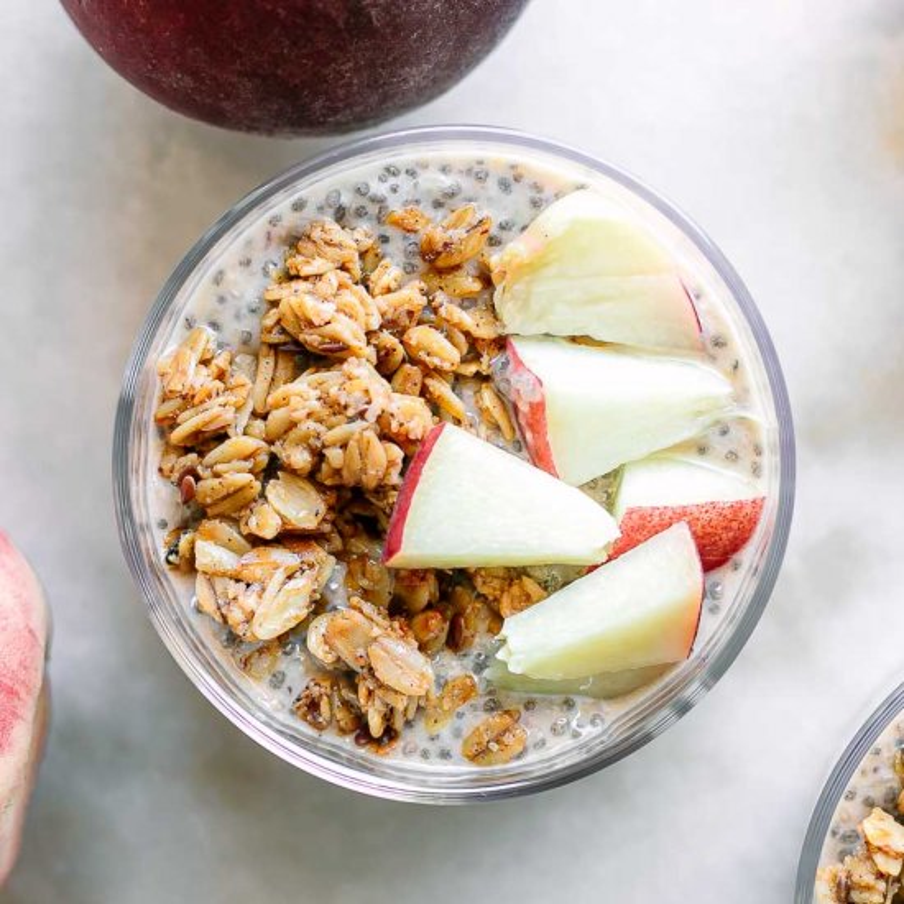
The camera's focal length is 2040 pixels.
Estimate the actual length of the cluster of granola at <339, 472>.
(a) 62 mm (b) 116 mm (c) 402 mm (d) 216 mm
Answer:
(a)
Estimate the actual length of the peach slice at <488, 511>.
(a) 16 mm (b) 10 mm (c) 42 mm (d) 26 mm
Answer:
(d)
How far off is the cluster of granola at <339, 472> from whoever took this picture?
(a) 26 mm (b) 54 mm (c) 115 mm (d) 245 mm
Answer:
(d)
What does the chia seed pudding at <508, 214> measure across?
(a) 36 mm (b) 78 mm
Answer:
(b)
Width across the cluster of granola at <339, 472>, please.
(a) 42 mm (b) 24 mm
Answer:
(a)
